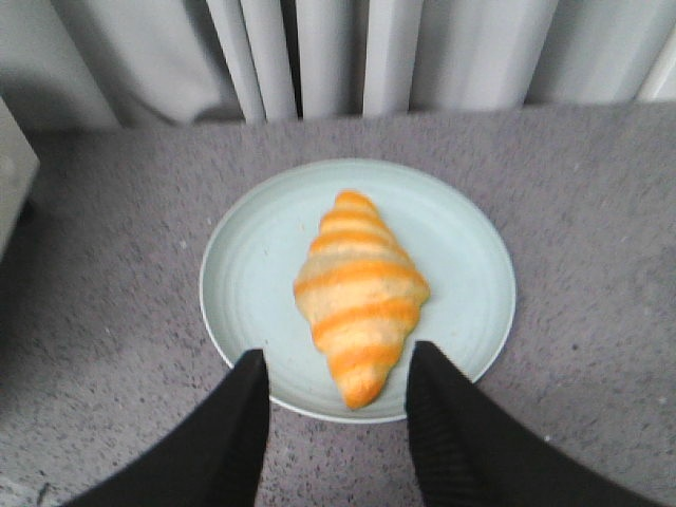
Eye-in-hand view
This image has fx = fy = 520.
the plate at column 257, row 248 left/right of gripper:
left
gap fingertips the bread (cm):
18.5
fingers to the plate forward along the tool axis (cm):
25.0
